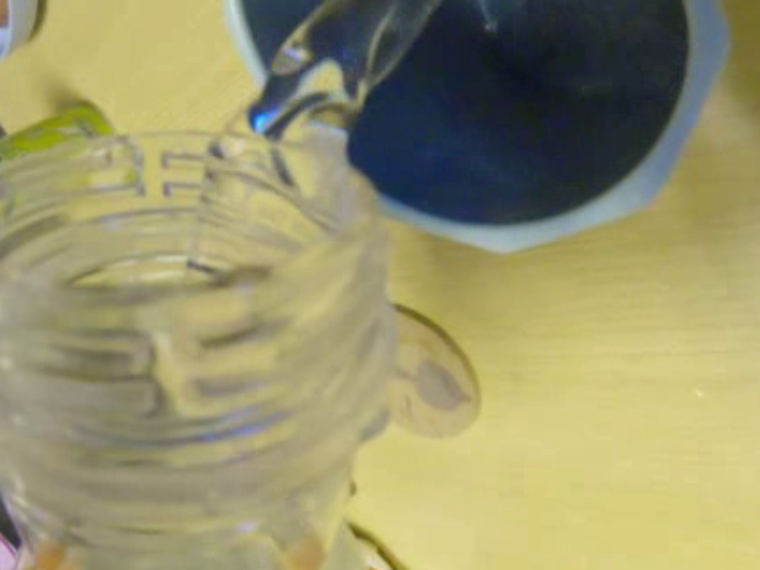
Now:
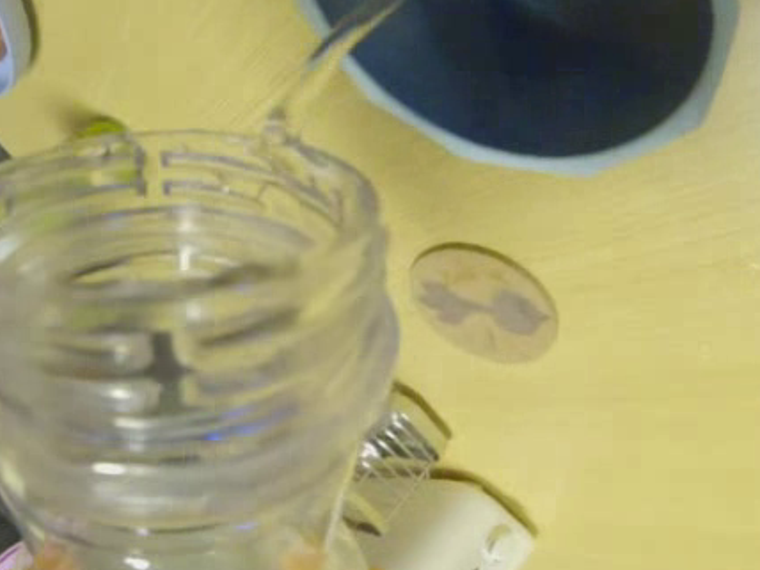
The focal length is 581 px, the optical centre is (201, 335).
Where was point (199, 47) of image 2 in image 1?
[188, 51]
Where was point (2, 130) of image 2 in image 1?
out of view
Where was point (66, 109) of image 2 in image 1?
[54, 87]
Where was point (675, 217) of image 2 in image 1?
[623, 321]
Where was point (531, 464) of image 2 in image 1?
[423, 533]
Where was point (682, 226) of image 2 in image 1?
[628, 332]
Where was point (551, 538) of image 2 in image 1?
out of view
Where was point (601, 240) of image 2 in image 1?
[538, 329]
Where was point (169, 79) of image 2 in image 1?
[154, 78]
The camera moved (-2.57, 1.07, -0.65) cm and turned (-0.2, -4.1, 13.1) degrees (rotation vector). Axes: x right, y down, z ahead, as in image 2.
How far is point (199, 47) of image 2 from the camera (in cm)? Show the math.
Same point in image 1: (188, 51)
Lens distortion: too large to triangulate
Depth by eye ~ 28.2 cm
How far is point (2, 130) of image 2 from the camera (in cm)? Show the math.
Same point in image 1: out of view, so can't triangulate
Depth by eye ~ 60.8 cm
